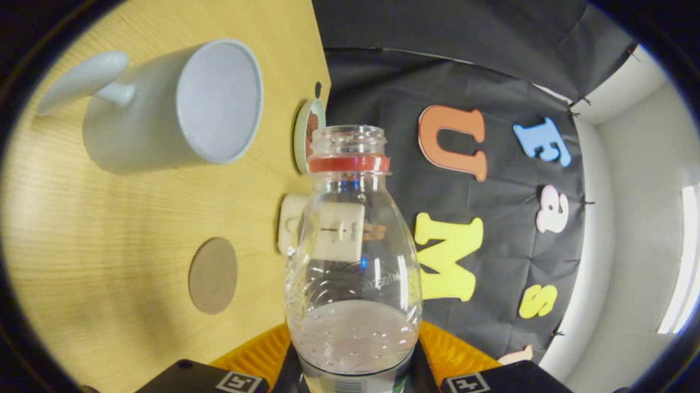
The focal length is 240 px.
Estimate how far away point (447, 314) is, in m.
0.864
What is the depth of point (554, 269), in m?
0.946
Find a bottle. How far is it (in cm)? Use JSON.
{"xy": [353, 271], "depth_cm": 8.7}
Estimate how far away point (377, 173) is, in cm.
9.3
